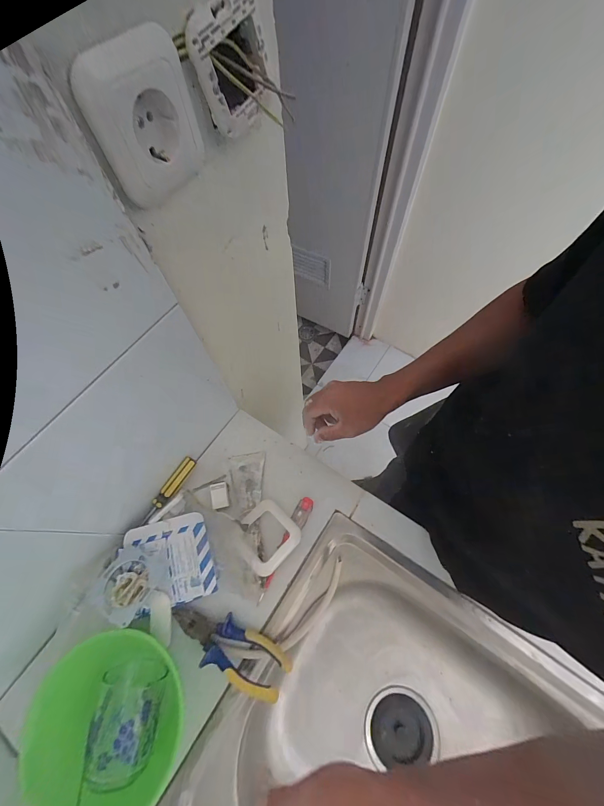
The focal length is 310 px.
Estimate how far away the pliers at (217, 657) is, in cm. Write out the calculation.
Opposite edges: (176, 606), (288, 672)
True size across the line of sight: about 16.6 cm
Size in the image = sqrt((288 - 176)^2 + (672 - 606)^2) = 130 px
Distance from the camera = focal length * true size / size in the image = 310 * 16.6 / 130 = 39.6 cm
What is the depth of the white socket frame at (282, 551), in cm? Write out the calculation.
Opposite edges: (290, 517), (246, 562)
True size across the line of sight: about 9.0 cm
Size in the image = sqrt((290 - 246)^2 + (562 - 517)^2) = 63 px
Distance from the camera = focal length * true size / size in the image = 310 * 9.0 / 63 = 44.3 cm
